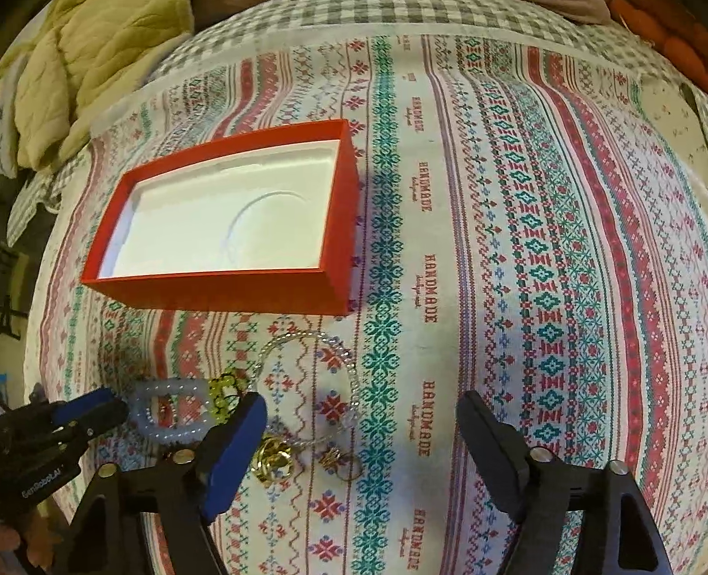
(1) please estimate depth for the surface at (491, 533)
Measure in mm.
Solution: Somewhere near 103mm.
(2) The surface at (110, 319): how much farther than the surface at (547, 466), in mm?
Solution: Just about 129mm.
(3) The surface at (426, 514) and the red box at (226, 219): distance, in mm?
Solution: Around 193mm, point to point.
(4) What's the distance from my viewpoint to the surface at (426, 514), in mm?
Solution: About 117mm.
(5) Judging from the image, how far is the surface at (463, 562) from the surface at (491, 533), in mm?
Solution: Around 23mm, point to point.
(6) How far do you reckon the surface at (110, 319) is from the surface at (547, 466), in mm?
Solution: 286mm or so.
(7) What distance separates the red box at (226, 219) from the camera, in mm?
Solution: It's roughly 154mm from the lens.
